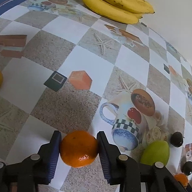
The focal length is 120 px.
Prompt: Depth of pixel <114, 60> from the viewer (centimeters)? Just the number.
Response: 19.4

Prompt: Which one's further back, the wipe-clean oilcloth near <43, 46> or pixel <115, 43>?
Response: pixel <115, 43>

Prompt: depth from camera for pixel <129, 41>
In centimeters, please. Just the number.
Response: 23.6

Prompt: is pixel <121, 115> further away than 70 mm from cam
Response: Yes.

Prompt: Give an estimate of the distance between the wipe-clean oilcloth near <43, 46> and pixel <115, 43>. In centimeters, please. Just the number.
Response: 12.8

